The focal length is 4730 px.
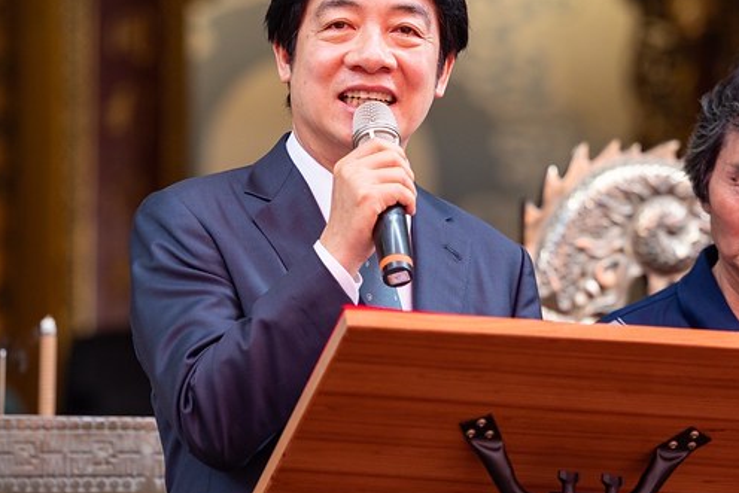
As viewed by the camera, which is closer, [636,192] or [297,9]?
[297,9]

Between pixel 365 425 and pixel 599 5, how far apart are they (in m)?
10.9

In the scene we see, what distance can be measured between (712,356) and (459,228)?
0.87 meters

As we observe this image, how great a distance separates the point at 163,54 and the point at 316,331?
8.74 metres

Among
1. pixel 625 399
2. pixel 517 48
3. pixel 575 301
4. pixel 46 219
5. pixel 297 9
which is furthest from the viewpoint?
pixel 517 48

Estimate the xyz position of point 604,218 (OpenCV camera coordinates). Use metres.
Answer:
(0.31, -0.04, 6.24)

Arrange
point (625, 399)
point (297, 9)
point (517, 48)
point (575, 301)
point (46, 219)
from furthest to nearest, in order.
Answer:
point (517, 48), point (46, 219), point (575, 301), point (297, 9), point (625, 399)

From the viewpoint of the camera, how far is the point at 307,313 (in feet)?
12.2

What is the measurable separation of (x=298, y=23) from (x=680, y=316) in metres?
0.82

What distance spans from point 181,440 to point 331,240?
36 centimetres

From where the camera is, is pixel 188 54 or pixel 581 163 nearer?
pixel 581 163

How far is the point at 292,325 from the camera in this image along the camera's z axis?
3.73 meters

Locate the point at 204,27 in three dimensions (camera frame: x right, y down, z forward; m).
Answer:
(-0.47, -0.62, 13.43)

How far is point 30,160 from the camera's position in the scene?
1225cm

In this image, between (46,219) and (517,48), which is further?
(517,48)

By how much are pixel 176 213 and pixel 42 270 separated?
7855 millimetres

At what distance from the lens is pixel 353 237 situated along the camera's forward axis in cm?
368

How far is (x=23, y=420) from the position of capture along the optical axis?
5.71 m

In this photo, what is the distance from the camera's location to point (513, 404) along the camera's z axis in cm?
354

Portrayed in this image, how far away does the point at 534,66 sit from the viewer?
14311 mm

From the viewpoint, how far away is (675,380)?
3552 millimetres

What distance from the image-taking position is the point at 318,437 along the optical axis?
3513 millimetres

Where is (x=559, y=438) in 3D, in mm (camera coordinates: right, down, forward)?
(145, 147, 3625)
